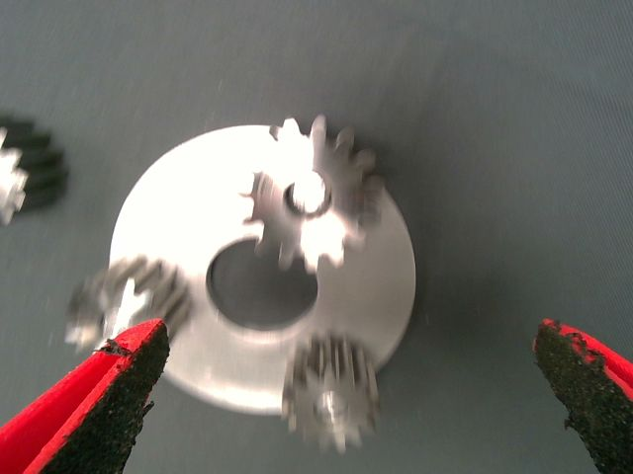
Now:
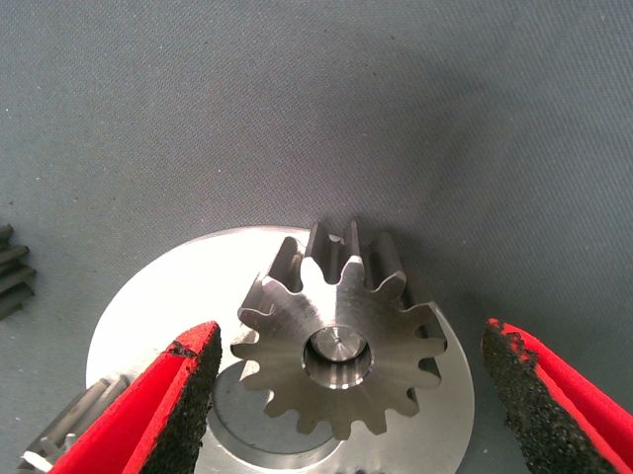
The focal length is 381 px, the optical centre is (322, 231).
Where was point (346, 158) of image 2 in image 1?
[316, 75]
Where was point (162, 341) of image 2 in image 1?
[173, 223]
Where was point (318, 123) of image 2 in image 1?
[295, 48]
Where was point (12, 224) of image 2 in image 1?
[51, 129]
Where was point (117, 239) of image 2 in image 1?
[137, 140]
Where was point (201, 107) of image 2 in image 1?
[206, 33]
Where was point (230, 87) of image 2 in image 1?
[229, 18]
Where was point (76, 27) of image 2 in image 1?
out of view
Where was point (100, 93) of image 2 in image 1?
[127, 21]
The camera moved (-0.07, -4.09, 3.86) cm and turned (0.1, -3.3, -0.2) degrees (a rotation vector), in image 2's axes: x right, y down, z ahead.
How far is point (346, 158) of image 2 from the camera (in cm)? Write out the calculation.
Match in image 1: (316, 75)
Lens distortion: small
Corrected for the turn = (316, 75) rotated by (-0.1, 3.3, 0.2) degrees = (338, 76)
Disparity in y = 76 - 158 = -82 px
Pixels from centre = 76 - 231 = -155 px
Depth = (focal length * move down - pixels from centre * move ahead) / disparity = (381 * (-4.09) - (-155) * 3.86) / (-82) = (-1558.29 - (-598.3)) / (-82) = -959.99 / (-82) = 11.7 cm
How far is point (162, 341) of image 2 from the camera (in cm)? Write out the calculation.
Match in image 1: (173, 223)
Lens distortion: small
Corrected for the turn = (173, 223) rotated by (-0.1, 3.3, 0.2) degrees = (198, 223)
Disparity in y = 223 - 341 = -118 px
Pixels from centre = 223 - 231 = -8 px
Depth = (focal length * move down - pixels from centre * move ahead) / disparity = (381 * (-4.09) - (-8) * 3.86) / (-118) = (-1558.29 - (-30.88)) / (-118) = -1527.41 / (-118) = 12.9 cm
